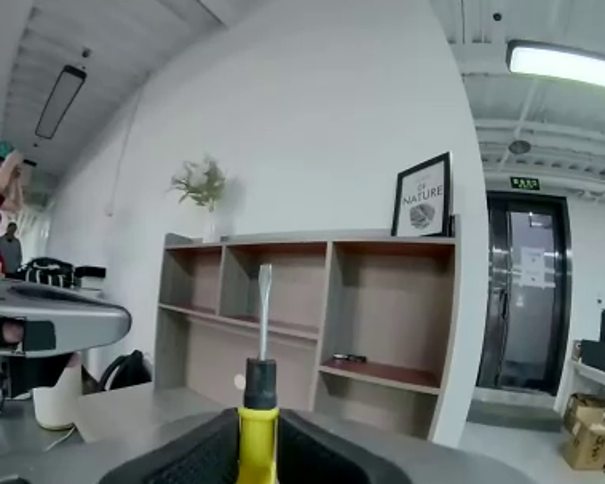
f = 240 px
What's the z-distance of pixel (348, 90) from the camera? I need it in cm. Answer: 79.0
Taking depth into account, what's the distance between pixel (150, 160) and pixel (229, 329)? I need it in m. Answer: 1.175
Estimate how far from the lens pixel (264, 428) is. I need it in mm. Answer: 91
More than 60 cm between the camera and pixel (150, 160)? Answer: Yes.
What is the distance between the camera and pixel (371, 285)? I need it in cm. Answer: 61.6
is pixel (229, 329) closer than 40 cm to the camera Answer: No.
